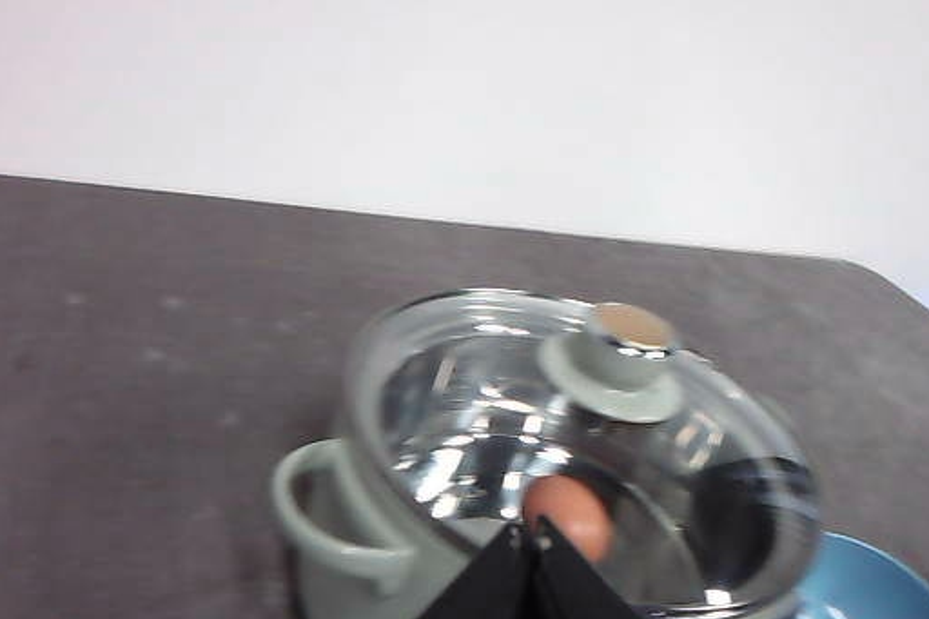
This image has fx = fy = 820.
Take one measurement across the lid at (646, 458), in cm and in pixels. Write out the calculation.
Actual size: about 23.6 cm
Edge pixels: (350, 360), (815, 515)
Size in the image = sqrt((815 - 350)^2 + (515 - 360)^2) = 490 px
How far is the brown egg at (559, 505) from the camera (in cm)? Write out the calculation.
Actual size: about 5.3 cm
Edge pixels: (528, 486), (612, 537)
Size in the image = sqrt((612 - 528)^2 + (537 - 486)^2) = 98 px
Depth = focal length * actual size / size in the image = 820 * 5.3 / 98 = 44.3 cm
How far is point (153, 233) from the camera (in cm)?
70.5
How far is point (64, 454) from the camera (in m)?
0.471
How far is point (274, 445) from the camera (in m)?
0.528
